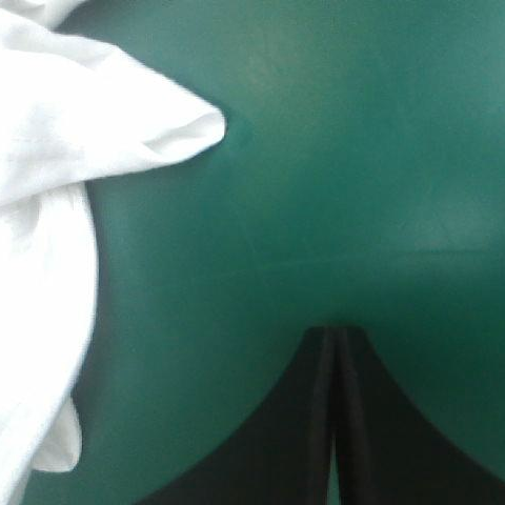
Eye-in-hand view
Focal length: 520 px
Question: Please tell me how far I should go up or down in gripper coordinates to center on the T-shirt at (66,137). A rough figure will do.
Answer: 5 cm up

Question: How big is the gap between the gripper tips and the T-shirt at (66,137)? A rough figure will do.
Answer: around 9 cm

